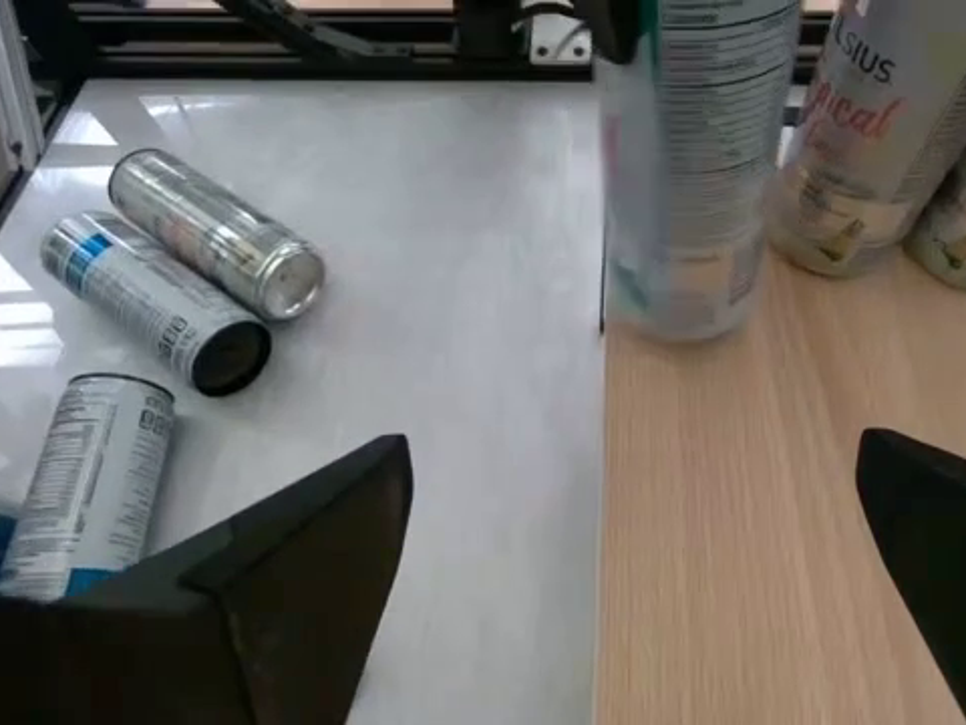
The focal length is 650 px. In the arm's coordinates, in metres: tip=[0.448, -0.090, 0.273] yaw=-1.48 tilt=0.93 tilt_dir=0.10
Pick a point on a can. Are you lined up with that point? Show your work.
Can: pixel (232, 242)
Going straight down, the gripper lands at: (609, 619)
Error right in the image ~ -0.228 m
Error up in the image ~ 0.241 m
Image right, in the arm's axes = (cos(yaw), sin(yaw)) = (cos(-1.48), sin(-1.48)) = (0.091, -0.996)
Image up, in the arm's axes = (-sin(yaw), cos(yaw)) = (0.996, 0.091)
Move = error right * image right + error up * image up = -0.228 * (0.091, -0.996) + 0.241 * (0.996, 0.091) = (0.219, 0.249) m
Target = tip + move = (0.448, -0.090) + (0.219, 0.249) = (0.667, 0.159) m
Distance to move = sqrt(0.219**2 + 0.249**2) = 0.332 m
Lined up (within 0.02 m)? 0.332 >= 0.02, so no
